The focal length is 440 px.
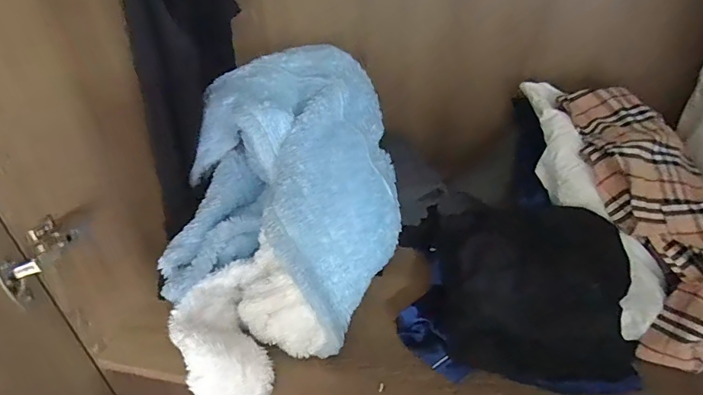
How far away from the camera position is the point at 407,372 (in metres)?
0.553

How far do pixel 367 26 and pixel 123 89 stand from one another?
449 mm

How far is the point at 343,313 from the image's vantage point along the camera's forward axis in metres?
0.527

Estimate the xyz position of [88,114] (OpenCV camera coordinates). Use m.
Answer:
(-0.315, -0.099, 0.521)

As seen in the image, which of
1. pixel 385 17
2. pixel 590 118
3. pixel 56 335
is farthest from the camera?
pixel 385 17

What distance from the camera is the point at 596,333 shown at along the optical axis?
1.802 feet

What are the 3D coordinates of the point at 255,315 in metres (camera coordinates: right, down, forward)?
(-0.121, 0.149, 0.546)

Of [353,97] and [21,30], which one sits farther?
[353,97]

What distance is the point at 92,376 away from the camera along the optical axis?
55.6 cm

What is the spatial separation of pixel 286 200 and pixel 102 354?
337 mm

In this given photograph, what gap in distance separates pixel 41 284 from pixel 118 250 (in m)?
0.127

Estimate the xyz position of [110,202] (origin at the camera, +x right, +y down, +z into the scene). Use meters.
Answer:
(-0.317, 0.007, 0.570)

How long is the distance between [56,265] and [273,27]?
566mm

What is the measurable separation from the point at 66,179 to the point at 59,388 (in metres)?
0.236

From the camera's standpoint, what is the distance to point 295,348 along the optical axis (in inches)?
21.70

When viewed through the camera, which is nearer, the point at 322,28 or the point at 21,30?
the point at 21,30

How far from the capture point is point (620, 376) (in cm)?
53.7

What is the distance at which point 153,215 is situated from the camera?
2.108 ft

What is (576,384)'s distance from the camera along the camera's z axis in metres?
0.545

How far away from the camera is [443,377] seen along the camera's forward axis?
550 mm

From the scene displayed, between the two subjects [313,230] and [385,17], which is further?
[385,17]

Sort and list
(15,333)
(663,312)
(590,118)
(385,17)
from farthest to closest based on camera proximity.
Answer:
(385,17)
(590,118)
(663,312)
(15,333)

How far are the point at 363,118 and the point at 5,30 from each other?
41.2 centimetres
